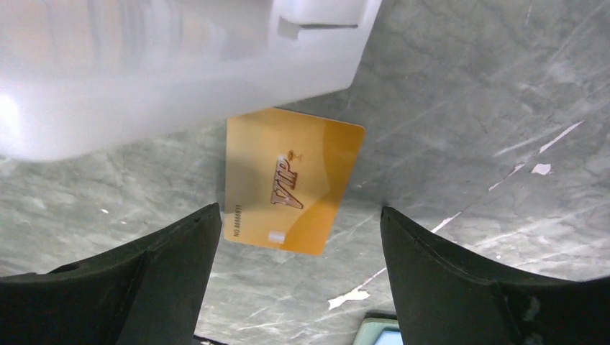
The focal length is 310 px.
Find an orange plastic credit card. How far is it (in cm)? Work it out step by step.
Position in the image: (293, 149)
Edges: (226, 169), (343, 192)
Size in pixels = √((343 - 226)² + (192 - 169)²) = 119 px
Actual size ≈ 5.4 cm
Depth = focal length · actual size / size in pixels = 310 · 5.4 / 119 = 14.1 cm
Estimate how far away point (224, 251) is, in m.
0.179
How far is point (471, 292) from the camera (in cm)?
6.3
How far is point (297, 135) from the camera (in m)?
0.126
